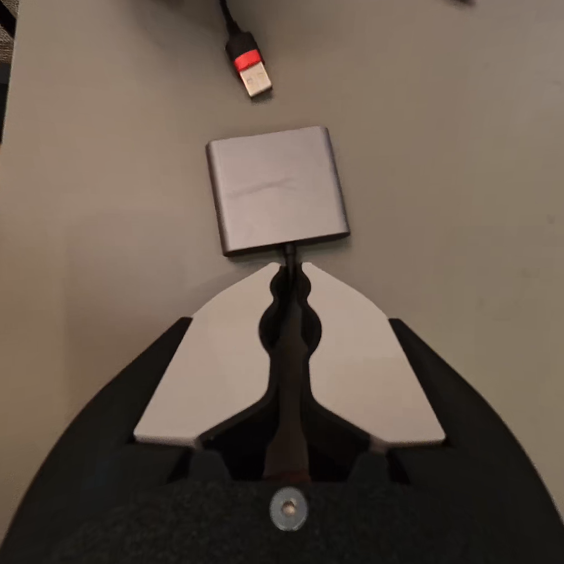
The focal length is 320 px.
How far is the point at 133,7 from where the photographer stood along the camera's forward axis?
0.543ft

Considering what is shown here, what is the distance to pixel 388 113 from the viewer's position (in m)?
0.162

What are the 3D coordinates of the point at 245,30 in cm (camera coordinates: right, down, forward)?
(-1.8, -12.9, 16.6)

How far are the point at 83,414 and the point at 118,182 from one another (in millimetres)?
117

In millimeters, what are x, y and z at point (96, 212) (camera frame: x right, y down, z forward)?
(-84, -32, 149)

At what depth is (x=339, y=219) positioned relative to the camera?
0.139m

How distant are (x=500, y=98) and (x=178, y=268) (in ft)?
0.614

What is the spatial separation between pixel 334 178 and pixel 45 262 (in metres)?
0.134

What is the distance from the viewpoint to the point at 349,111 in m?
0.161

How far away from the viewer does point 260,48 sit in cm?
16.5

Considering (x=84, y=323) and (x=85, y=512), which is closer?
(x=85, y=512)

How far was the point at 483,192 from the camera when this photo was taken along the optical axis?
0.515 feet

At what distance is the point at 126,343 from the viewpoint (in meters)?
0.140

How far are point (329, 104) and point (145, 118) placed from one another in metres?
0.091

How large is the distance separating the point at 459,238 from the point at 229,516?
15.3cm

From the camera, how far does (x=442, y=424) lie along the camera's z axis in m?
0.064

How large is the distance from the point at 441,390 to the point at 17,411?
162 mm

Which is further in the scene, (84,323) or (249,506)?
(84,323)

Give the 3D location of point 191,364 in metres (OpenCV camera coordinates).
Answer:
(-0.022, 0.021, 0.079)

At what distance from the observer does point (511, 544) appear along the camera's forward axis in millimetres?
46
